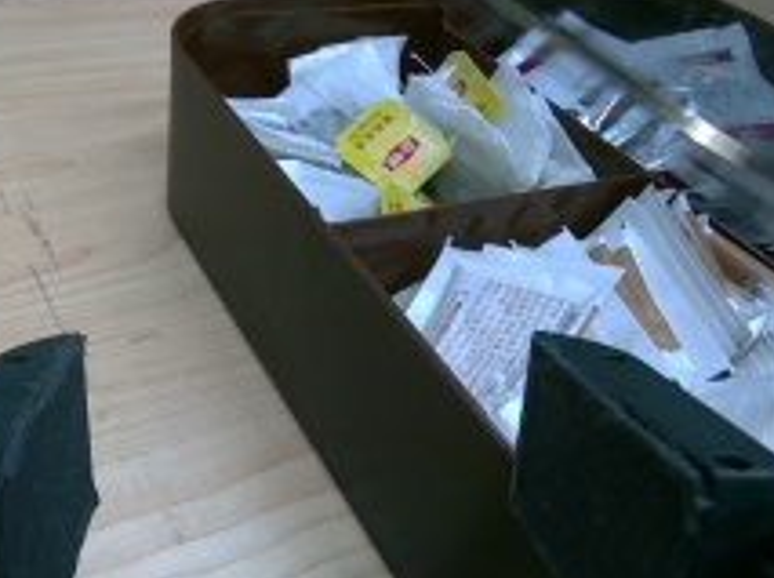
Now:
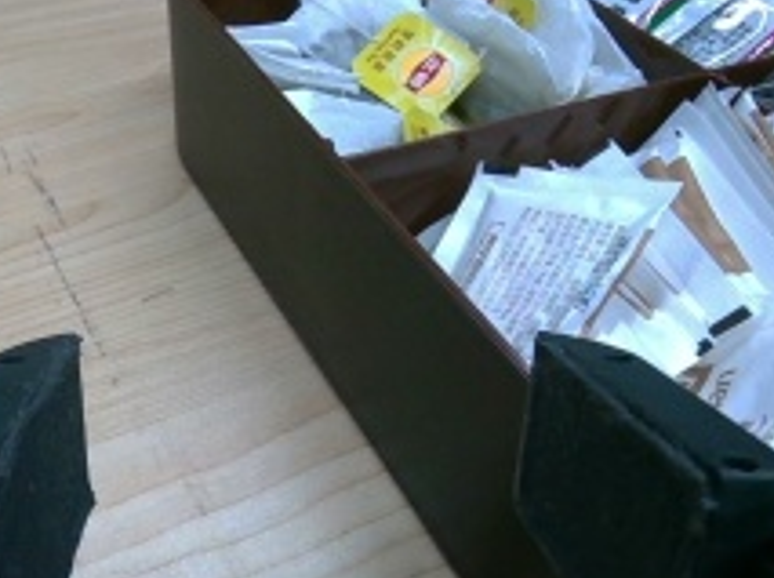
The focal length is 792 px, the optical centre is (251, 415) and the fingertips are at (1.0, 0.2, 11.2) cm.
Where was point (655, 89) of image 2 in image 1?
[604, 184]
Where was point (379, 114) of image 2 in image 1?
[359, 187]
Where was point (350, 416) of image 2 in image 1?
[320, 460]
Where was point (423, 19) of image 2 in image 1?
[401, 106]
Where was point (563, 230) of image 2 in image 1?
[520, 303]
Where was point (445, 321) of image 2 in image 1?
[415, 374]
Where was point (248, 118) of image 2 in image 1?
[240, 181]
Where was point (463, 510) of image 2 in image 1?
[424, 547]
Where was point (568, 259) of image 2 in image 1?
[524, 329]
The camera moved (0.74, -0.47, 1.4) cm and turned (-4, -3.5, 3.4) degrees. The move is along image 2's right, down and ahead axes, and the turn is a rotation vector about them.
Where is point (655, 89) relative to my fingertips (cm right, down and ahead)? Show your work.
Same point in image 1: (604, 184)
Lens distortion: small
Corrected for the turn = (604, 184) rotated by (4, 3.5, -3.4) degrees = (656, 91)
Parallax in y = 91 - 89 = 2 px, too small to triangulate
Depth by eye: about 21.0 cm
Right of the camera = (x - centre x) * depth / focal length = (655 - 251) * 21.0 / 792 = 10.7 cm
Down from the camera = (y - centre y) * depth / focal length = (89 - 415) * 21.0 / 792 = -8.6 cm
From the fingertips = (right, down, depth) - fingertips = (10.7, -8.6, 21.0) - (1.0, 0.2, 11.2) = (9.7, -8.8, 9.8) cm
Between the fingers? no
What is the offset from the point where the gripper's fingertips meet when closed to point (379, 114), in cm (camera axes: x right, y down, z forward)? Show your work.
Same point in image 1: (359, 187)
Lens distortion: small
Corrected for the turn = (359, 187) rotated by (4, 3.5, -3.4) degrees = (396, 115)
Parallax in x = 396 - 379 = 17 px
Pixels from centre = 396 - 251 = 145 px
Depth = (focal length * move right - pixels from centre * move ahead) / parallax = (792 * 0.74 - 145 * 1.4) / 17 = (586.08 - 203) / 17 = 383.08 / 17 = 22.5 cm
Right of the camera = (x - centre x) * depth / focal length = (379 - 251) * 22.5 / 792 = 3.6 cm
Down from the camera = (y - centre y) * depth / focal length = (114 - 415) * 22.5 / 792 = -8.6 cm
From the fingertips = (right, down, depth) - fingertips = (3.6, -8.6, 22.5) - (1.0, 0.2, 11.2) = (2.6, -8.8, 11.3) cm
Between the fingers? no
